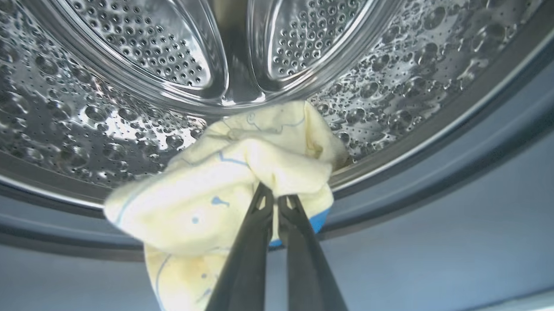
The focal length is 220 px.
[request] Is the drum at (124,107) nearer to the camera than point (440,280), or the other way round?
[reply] Point (440,280)
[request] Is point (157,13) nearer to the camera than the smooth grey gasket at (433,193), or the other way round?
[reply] The smooth grey gasket at (433,193)
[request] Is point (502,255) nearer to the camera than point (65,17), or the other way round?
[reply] Point (502,255)
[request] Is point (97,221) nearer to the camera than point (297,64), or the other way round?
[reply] Point (97,221)
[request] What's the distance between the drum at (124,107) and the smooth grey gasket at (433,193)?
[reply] Approximately 0.354 m
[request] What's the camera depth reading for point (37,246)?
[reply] Approximately 0.104 m
